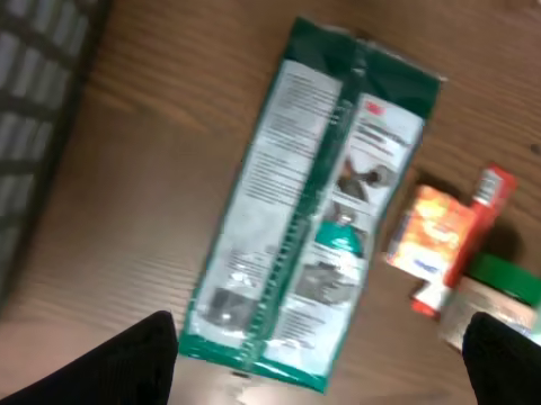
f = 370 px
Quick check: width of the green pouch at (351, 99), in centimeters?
12.6
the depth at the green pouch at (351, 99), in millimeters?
305
